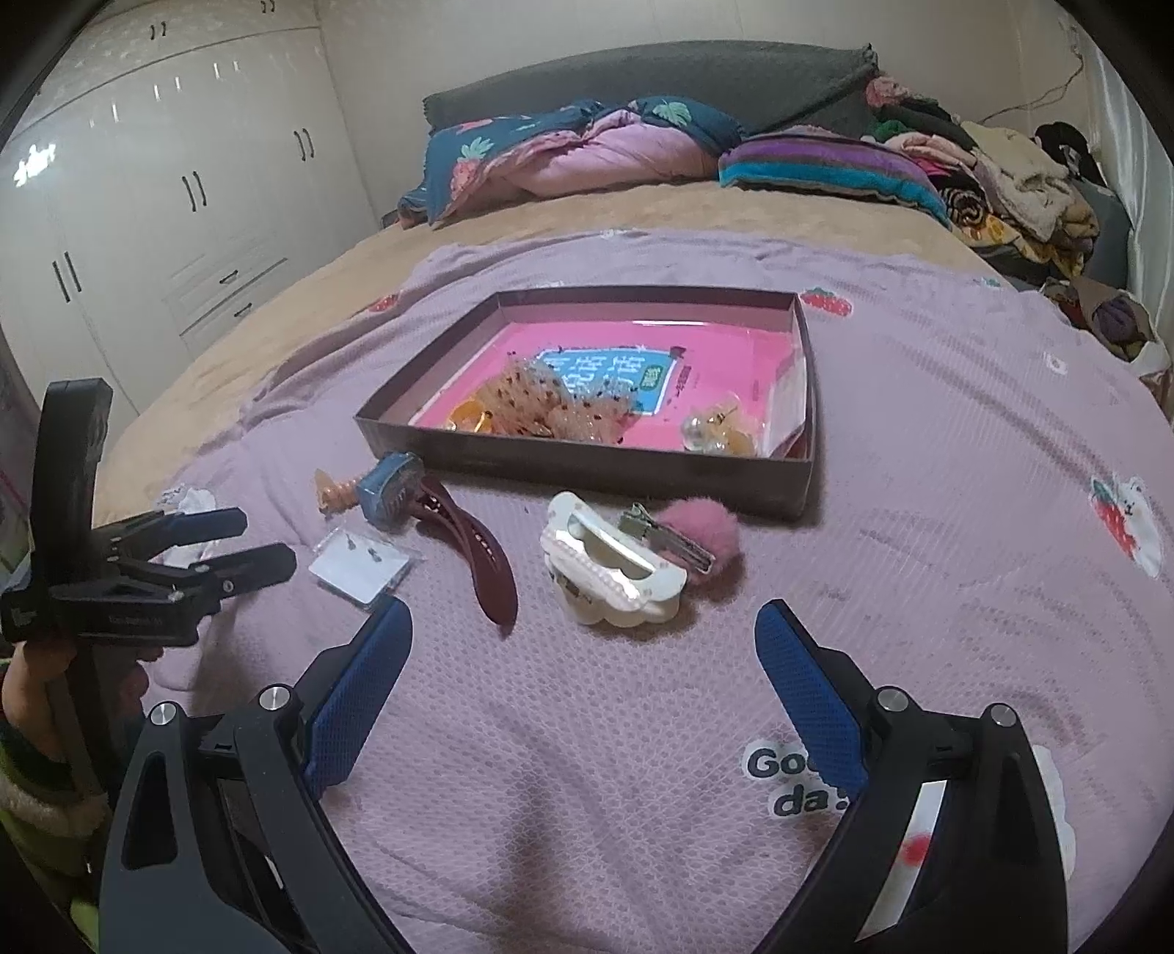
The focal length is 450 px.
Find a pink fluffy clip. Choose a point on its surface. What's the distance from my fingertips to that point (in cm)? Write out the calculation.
Where the fingertips would meet: at (586, 606), depth ≈ 12.9 cm
Pink fluffy clip: at (703, 521), depth ≈ 19.2 cm
Ahead = object depth - fingertip depth = 19.2 - 12.9 = 6.3 cm
Right of the fingertips ≈ 5.1 cm
Down from the fingertips ≈ -1.9 cm
Distance = √(ahead² + right² + down²) = √(6.3² + 5.1² + (-1.9)²) = 8.3 cm
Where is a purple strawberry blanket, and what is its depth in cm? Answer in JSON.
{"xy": [556, 787], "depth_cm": 14.5}
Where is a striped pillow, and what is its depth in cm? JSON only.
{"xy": [805, 157], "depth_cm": 80.3}
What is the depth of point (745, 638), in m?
0.177
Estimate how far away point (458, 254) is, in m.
0.668
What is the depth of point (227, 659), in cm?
20.3
